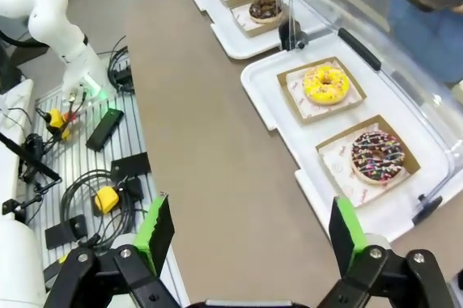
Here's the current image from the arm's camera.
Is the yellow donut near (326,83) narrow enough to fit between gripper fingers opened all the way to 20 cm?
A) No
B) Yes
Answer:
B
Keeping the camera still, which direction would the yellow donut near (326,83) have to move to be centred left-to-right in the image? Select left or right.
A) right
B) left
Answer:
B
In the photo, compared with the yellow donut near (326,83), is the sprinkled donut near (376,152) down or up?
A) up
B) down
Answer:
B
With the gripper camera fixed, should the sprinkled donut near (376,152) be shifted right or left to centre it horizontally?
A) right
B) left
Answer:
B
